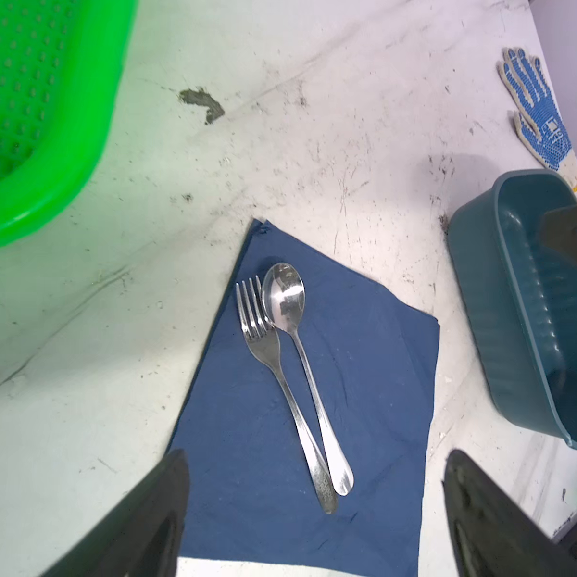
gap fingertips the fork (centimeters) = 14.5
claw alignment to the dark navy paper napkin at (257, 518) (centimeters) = left: 4.0, down: 13.1
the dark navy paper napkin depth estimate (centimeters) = 20.8
